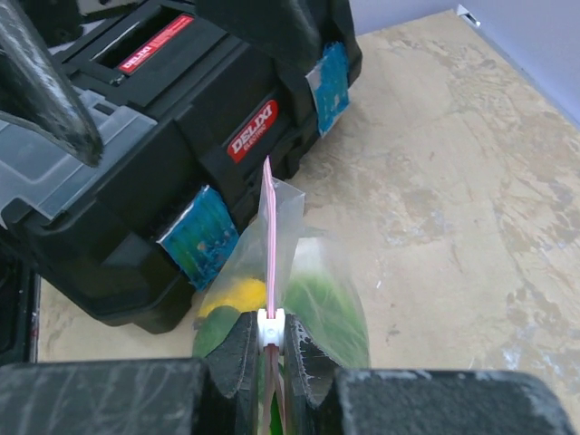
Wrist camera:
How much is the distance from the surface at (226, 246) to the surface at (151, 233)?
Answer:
Best guess: 75 millimetres.
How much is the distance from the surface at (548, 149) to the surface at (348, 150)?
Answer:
Best guess: 249 millimetres.
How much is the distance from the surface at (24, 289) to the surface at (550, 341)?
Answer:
Best guess: 573 millimetres.
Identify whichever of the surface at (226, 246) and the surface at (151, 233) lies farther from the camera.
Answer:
The surface at (226, 246), I'd say.
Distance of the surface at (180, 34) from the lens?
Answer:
351 millimetres or so.
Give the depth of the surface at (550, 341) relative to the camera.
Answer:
It's 376 millimetres away.
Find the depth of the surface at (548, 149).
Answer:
I'd estimate 500 millimetres.
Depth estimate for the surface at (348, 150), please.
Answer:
531 millimetres, roughly.
